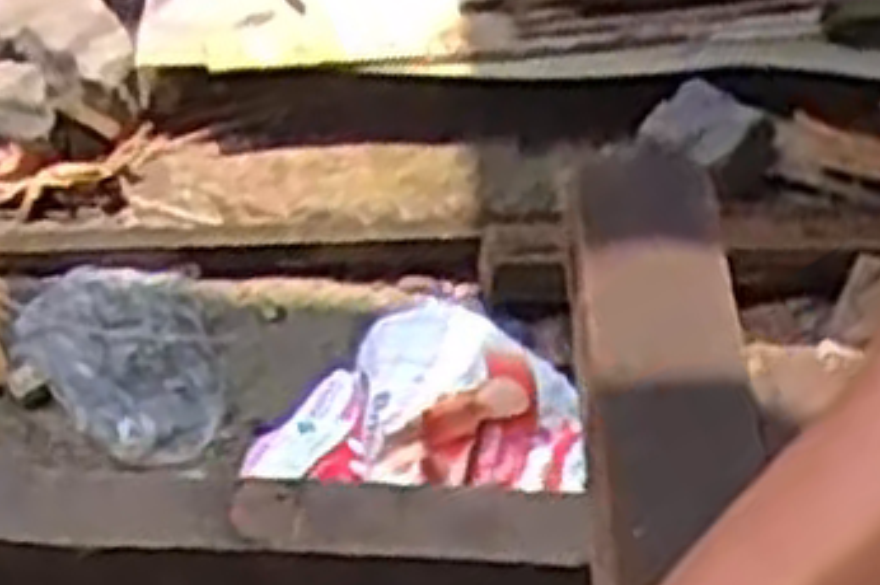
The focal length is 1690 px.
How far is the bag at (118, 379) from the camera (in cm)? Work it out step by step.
Endpoints: (16, 370), (223, 370)
True size ≈ 14.3 cm
Apparent size = 223 − 16 = 207 px
Depth = focal length × true size / apparent size = 1690 × 14.3 / 207 = 116.7 cm
